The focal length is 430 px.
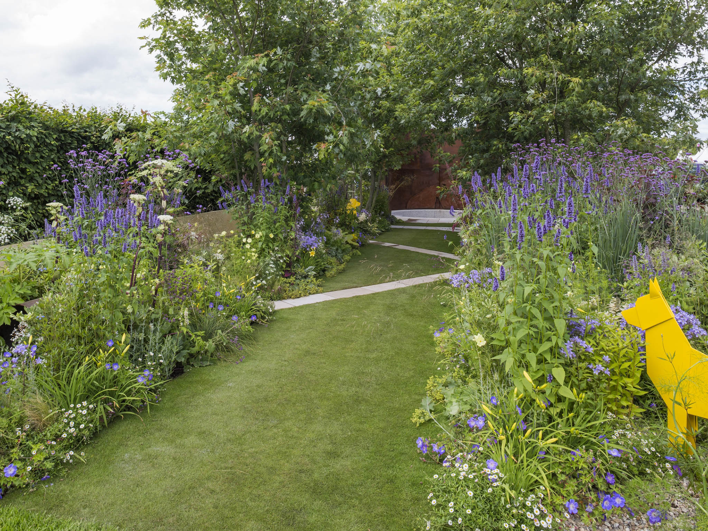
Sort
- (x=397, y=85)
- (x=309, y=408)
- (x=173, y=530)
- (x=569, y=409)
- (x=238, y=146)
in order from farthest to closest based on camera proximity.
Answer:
(x=397, y=85) → (x=238, y=146) → (x=309, y=408) → (x=569, y=409) → (x=173, y=530)

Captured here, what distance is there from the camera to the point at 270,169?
21.0 feet

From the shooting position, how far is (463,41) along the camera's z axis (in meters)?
8.03

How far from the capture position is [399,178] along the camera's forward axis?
1970 cm

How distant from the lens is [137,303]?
3.24 m

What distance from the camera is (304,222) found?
7.84 metres

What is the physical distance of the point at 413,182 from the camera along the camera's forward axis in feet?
64.8

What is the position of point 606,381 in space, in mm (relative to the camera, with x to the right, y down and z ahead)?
(1333, 615, 2252)

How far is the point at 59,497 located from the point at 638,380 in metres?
3.09

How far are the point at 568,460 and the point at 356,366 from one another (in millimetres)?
1905

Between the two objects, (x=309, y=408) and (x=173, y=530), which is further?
(x=309, y=408)

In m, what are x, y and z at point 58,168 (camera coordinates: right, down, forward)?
(-4.00, -1.31, 5.77)

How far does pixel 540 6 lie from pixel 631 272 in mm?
5719

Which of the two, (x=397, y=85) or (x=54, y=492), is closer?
(x=54, y=492)

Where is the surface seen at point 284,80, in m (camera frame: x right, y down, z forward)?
(-1.04, -2.76, 6.37)

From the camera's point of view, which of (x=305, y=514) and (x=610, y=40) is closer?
(x=305, y=514)

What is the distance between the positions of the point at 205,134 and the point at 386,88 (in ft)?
18.8

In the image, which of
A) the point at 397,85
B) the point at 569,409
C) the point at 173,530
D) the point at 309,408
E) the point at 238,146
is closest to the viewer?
the point at 173,530

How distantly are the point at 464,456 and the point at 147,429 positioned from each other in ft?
6.50

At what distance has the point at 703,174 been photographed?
531 cm

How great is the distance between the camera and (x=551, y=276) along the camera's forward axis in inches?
93.4

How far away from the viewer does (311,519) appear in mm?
2045

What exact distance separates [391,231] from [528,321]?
1094cm
